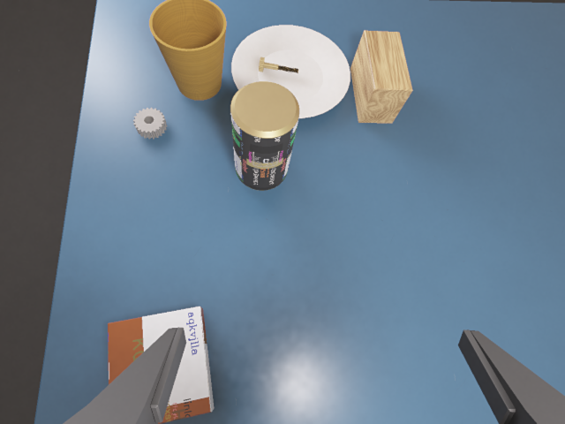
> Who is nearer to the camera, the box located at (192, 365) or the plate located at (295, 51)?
The box
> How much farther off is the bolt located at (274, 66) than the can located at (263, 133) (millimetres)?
Approx. 165mm
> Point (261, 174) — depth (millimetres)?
Approx. 387mm
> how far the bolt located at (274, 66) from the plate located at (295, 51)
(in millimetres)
Approx. 55mm
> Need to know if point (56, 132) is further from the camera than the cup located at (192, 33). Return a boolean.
True
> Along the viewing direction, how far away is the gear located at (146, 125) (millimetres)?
Approx. 434mm
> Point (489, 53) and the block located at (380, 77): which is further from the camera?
Point (489, 53)
